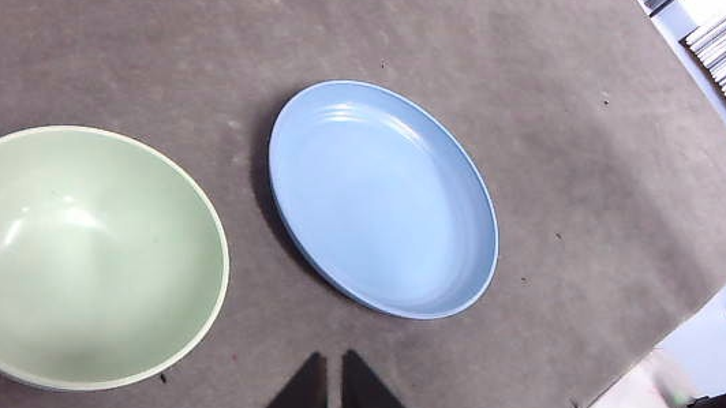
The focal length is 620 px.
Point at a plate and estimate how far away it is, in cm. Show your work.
Pixel: (384, 201)
Edge pixels: (286, 104), (478, 296)
Apparent span = √((478 − 286)² + (296 − 104)²) = 272 px
True span ≈ 19.9 cm
Depth = focal length × true span ÷ apparent span = 620 × 19.9 ÷ 272 = 45.4 cm
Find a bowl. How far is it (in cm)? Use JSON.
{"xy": [74, 249], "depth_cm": 34.1}
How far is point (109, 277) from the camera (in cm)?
34.3
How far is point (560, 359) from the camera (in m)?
0.502
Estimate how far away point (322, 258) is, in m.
0.414
